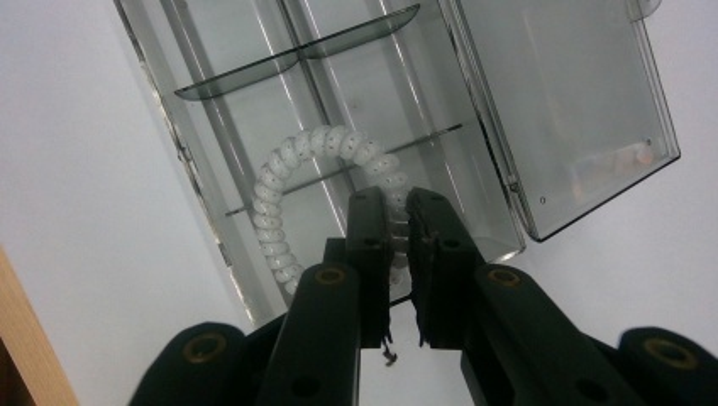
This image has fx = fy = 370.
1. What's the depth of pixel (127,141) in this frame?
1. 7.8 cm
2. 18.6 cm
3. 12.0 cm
2
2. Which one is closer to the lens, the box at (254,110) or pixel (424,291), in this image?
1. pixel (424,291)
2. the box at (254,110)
1
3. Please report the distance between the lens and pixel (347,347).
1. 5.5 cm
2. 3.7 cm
1
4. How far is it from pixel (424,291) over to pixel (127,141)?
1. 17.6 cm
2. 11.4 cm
1
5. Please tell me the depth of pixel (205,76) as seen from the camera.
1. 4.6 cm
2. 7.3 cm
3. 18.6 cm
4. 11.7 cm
3
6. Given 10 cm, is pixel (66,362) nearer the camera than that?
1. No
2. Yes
1
